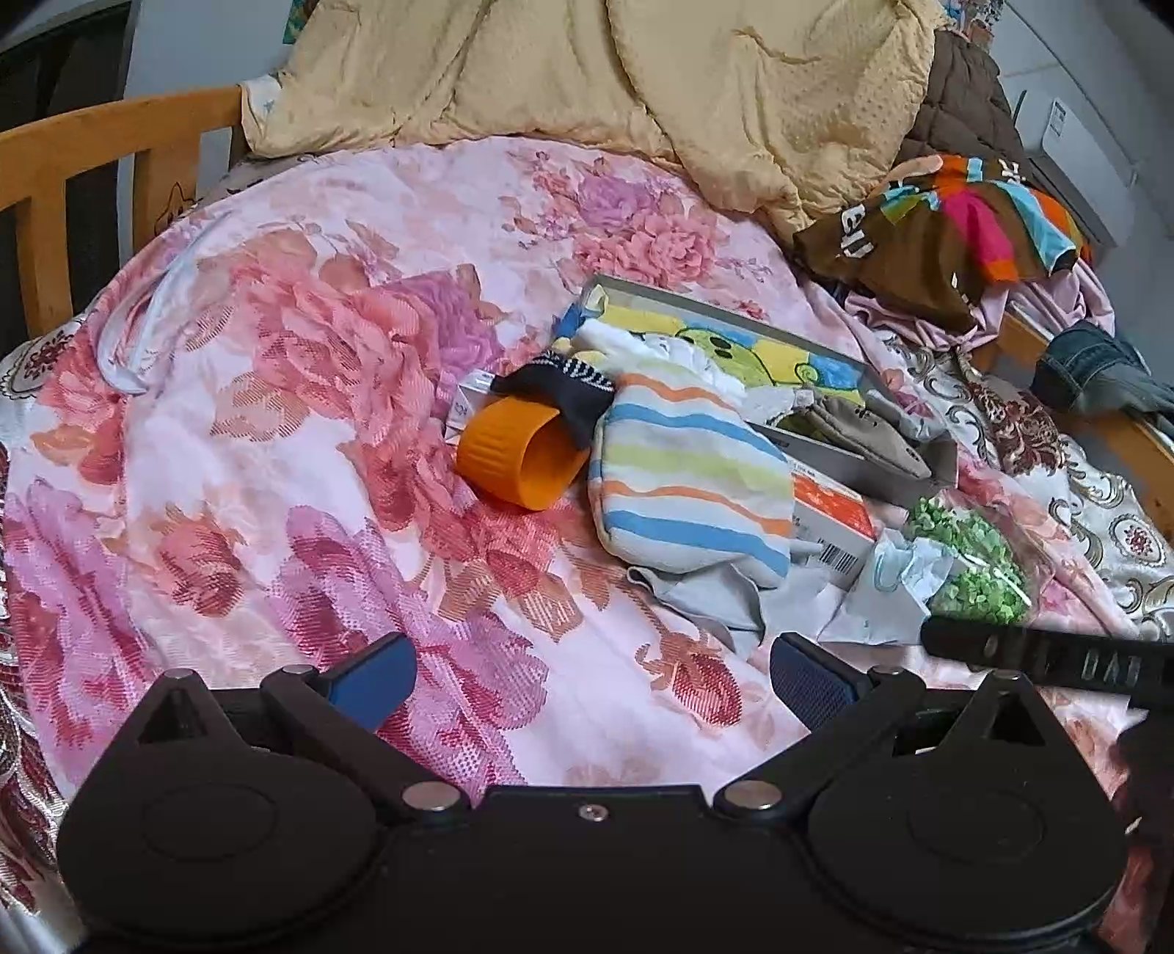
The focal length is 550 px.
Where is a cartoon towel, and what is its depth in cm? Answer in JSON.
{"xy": [734, 346], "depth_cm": 59.6}
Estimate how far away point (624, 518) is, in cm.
24.7
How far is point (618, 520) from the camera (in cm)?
24.6
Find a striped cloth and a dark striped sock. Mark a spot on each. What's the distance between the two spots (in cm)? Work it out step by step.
Striped cloth: pixel (687, 481), depth ≈ 27.6 cm
Dark striped sock: pixel (569, 386), depth ≈ 27.0 cm
Gap in the image plane ≈ 7.6 cm
Depth gap = 27.6 - 27.0 = 0.6 cm
Total distance = sqrt(gap in the image plane^2 + depth gap^2) = sqrt(7.6^2 + 0.6^2) = 7.6 cm
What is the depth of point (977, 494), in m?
0.47
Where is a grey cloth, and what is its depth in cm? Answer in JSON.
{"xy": [705, 595], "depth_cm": 25.8}
